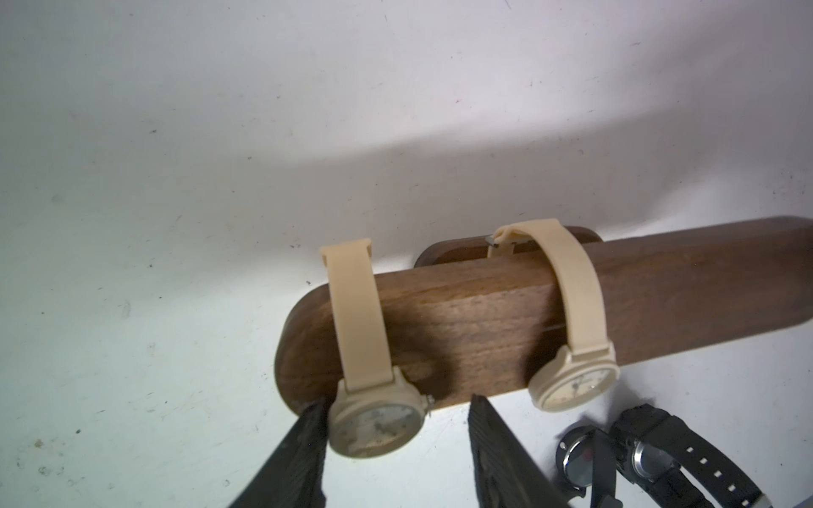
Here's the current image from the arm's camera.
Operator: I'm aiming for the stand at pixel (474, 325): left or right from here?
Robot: Right!
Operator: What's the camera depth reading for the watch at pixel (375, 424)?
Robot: 8.4 centimetres or so.
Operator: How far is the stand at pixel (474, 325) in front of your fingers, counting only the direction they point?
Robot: Looks like 1.2 centimetres.
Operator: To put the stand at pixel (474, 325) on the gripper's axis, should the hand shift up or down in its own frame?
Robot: Shift up.
